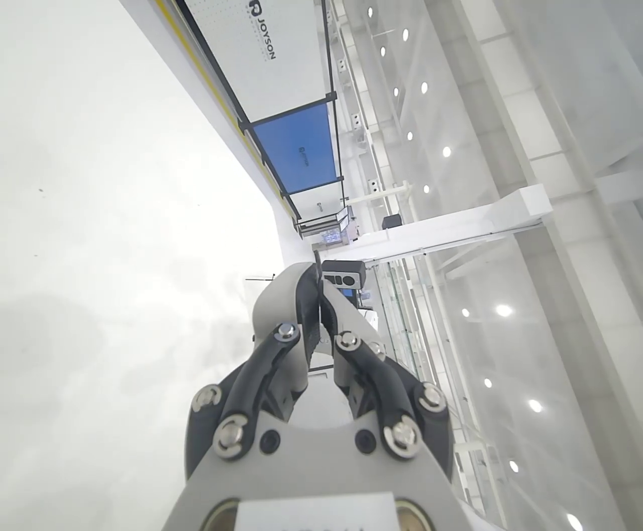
I'd like to know the distance between the spot at x=458, y=314 and the spot at x=402, y=176.
A) 286 cm
B) 157 cm
Answer:
A
Which object lies further away from the lens, the spot at x=430, y=74 or the spot at x=488, y=187?
A) the spot at x=430, y=74
B) the spot at x=488, y=187
Answer:
A
How far does the camera sit from the spot at x=60, y=372?
A) 15 cm
B) 3 cm
C) 7 cm
D) 2 cm
Answer:
A
Tell me how far into the scene the spot at x=458, y=314 sits, measured from the camera.
A) 406 cm
B) 1402 cm
C) 754 cm
Answer:
A
